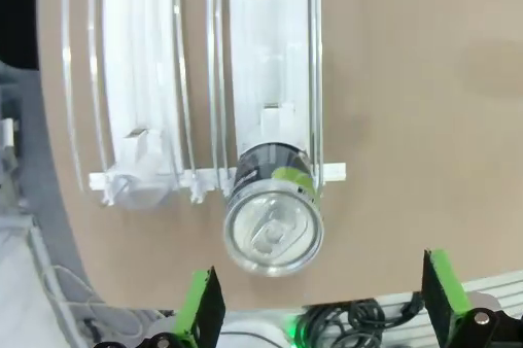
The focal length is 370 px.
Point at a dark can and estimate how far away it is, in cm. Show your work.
Position in the image: (273, 227)
Edges: (227, 209), (318, 209)
Size in pixels = 318 − 227 = 91 px
Actual size ≈ 4.9 cm
Distance = focal length × actual size / size in pixels = 370 × 4.9 / 91 = 19.9 cm
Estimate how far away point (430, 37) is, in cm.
31.7
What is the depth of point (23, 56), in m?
0.704
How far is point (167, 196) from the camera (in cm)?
34.1
